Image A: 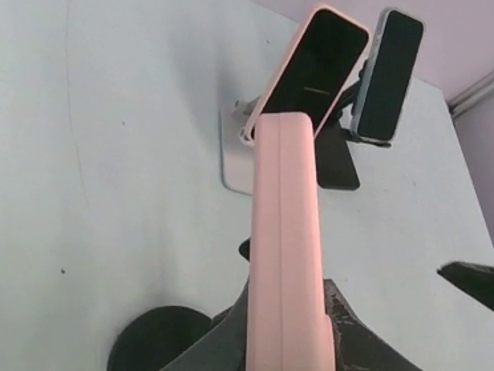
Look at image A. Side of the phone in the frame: right.
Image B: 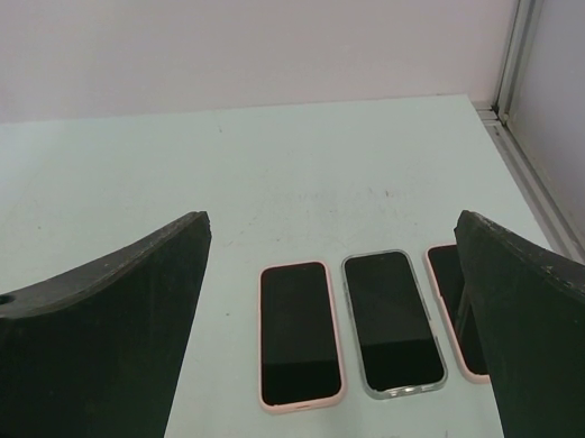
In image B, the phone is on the right.
